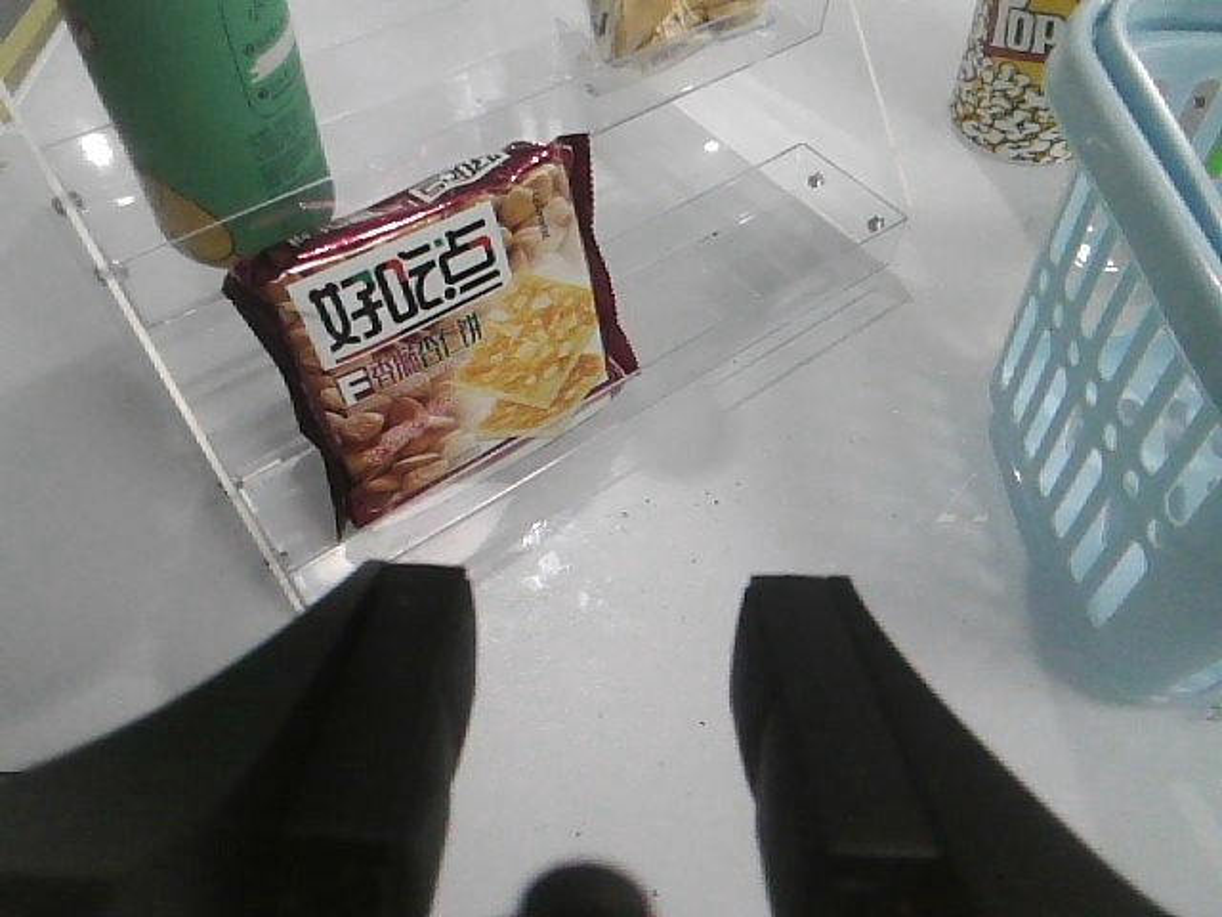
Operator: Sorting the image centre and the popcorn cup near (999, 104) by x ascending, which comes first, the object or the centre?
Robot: the centre
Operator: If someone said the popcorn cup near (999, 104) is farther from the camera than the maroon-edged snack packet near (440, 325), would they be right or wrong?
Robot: right
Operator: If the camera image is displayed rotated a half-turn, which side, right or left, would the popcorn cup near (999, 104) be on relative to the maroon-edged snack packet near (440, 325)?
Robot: left
